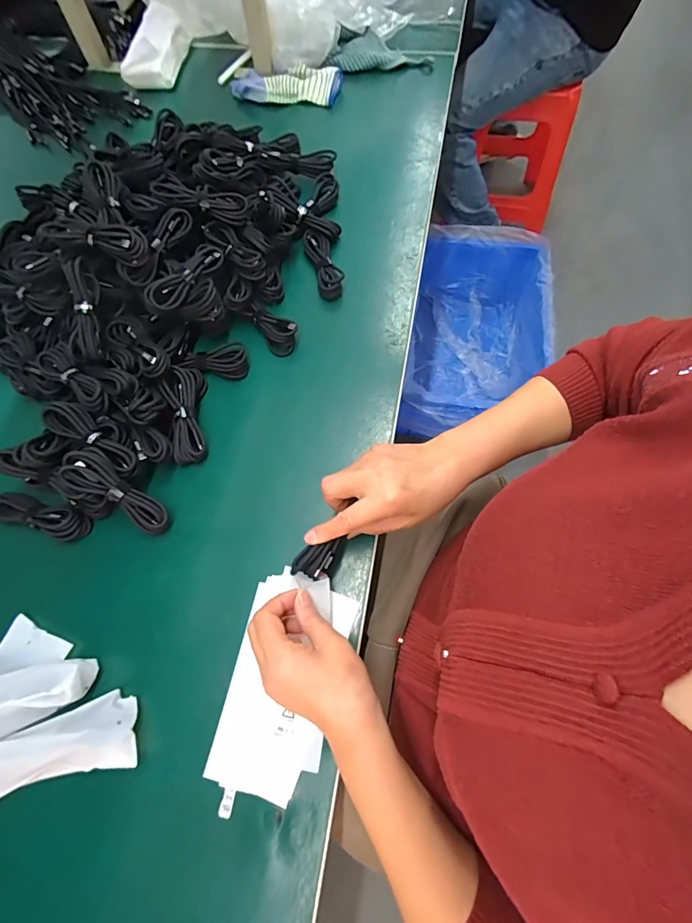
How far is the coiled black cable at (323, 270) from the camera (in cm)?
53.4
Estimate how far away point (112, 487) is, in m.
0.39
